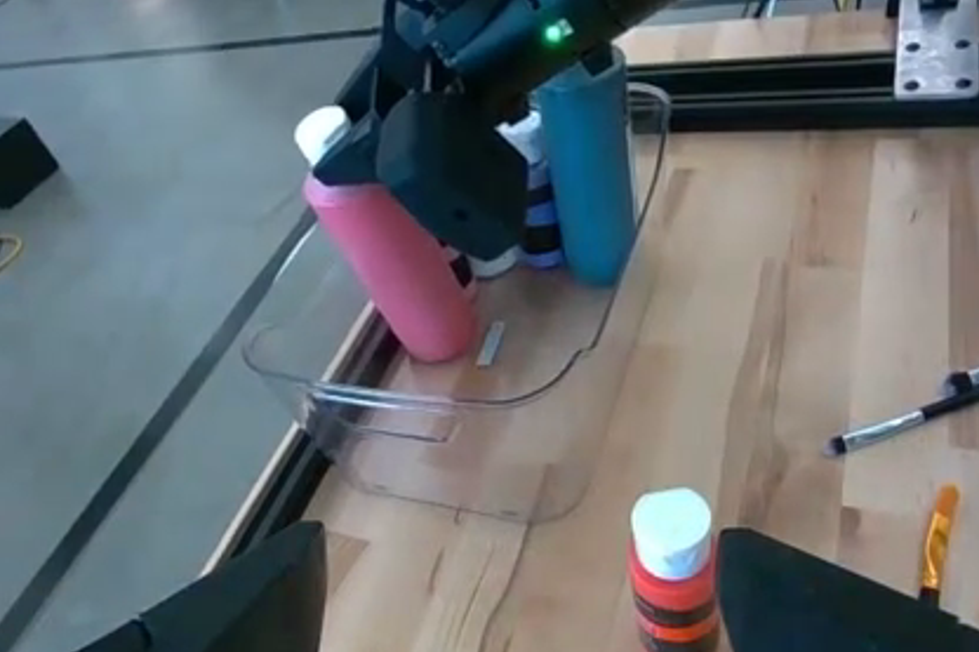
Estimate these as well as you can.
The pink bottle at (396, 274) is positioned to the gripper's left.
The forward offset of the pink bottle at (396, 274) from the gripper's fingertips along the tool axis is 33.7 cm.
